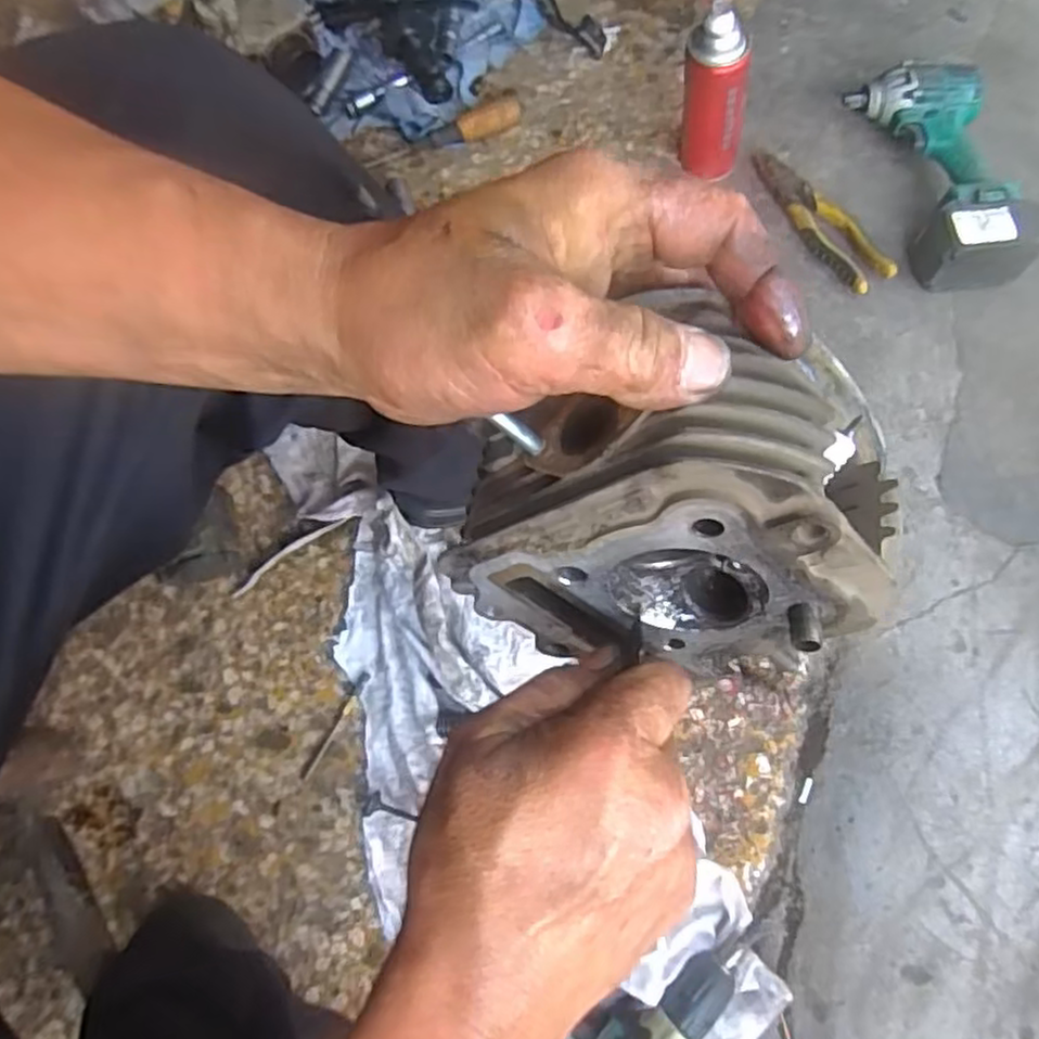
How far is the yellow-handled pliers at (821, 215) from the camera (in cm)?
79.4
